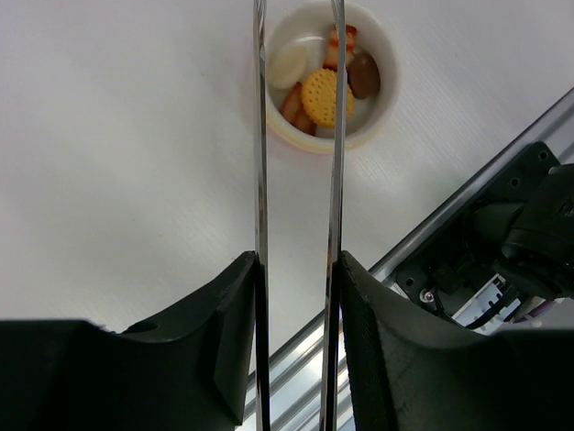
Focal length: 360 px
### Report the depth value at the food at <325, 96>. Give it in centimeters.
28.4

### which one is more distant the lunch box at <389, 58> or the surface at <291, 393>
surface at <291, 393>

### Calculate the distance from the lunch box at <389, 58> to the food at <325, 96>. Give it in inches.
2.2

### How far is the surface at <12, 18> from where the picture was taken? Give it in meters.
0.283

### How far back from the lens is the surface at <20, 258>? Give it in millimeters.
295

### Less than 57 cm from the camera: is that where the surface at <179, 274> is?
yep

